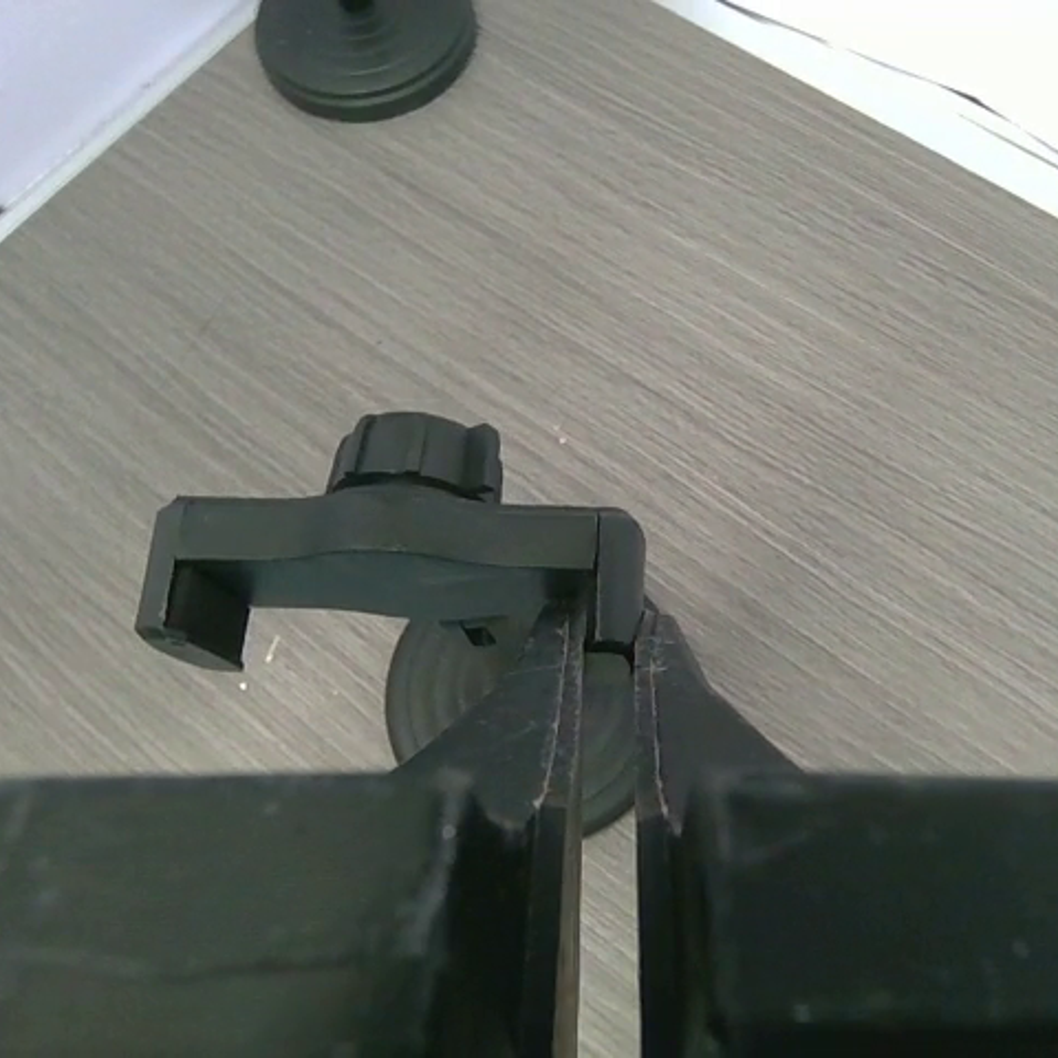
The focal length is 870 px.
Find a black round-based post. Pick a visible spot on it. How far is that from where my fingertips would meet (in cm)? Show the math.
Where the fingertips would meet: at (610, 632), depth ~ 14.9 cm
Black round-based post: at (351, 60), depth ~ 42.0 cm
Forward = object depth - fingertip depth = 42.0 - 14.9 = 27.1 cm
Right of the fingertips ~ -13.2 cm
Down from the fingertips ~ -24.7 cm
Total distance = sqrt(forward**2 + right**2 + down**2) = sqrt(27.1**2 + (-13.2)**2 + (-24.7)**2) = 39.0 cm
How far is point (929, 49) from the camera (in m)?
0.438
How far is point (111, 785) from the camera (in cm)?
3.4
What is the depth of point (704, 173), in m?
0.413
